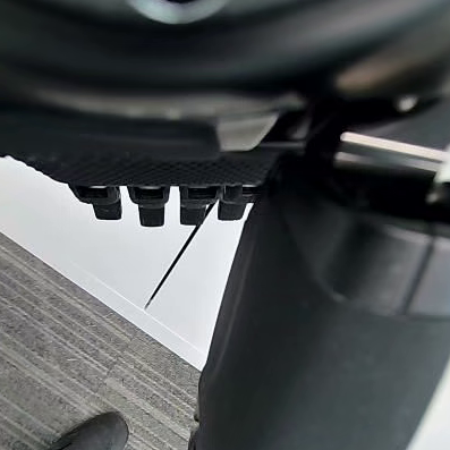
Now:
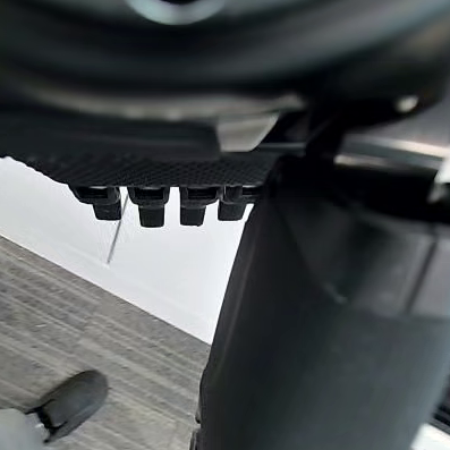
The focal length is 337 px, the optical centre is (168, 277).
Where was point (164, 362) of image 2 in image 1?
[188, 412]
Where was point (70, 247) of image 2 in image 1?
[108, 288]
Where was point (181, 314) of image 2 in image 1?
hidden
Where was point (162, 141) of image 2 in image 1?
on the gripper
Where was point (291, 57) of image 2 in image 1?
on the gripper
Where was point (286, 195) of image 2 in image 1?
on the gripper
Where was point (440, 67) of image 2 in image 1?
on the gripper
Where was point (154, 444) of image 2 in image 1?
out of view
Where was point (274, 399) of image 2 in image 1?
on the gripper
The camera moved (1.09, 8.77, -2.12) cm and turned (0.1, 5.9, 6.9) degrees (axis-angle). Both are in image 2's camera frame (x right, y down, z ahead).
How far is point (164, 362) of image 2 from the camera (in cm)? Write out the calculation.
Same point in image 1: (188, 412)
Lens distortion: small
Corrected for the turn = (188, 412) rotated by (-0.1, -5.9, -6.9) degrees = (169, 411)
Parallax in y = 411 − 362 = 49 px
Pixels from centre = 411 − 277 = 134 px
Depth = (focal length × move down − pixels from centre × move ahead) / parallax = (337 × 8.77 − 134 × (-2.12)) / 49 = (2955.49 − (-284.08)) / 49 = 3239.57 / 49 = 66.1 cm
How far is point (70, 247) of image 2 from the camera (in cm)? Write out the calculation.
Same point in image 1: (108, 288)
Lens distortion: small
Corrected for the turn = (108, 288) rotated by (-0.1, -5.9, -6.9) degrees = (73, 298)
Parallax in y = 298 − 247 = 51 px
Pixels from centre = 298 − 277 = 21 px
Depth = (focal length × move down − pixels from centre × move ahead) / parallax = (337 × 8.77 − 21 × (-2.12)) / 51 = (2955.49 − (-44.52)) / 51 = 3000.01 / 51 = 58.8 cm
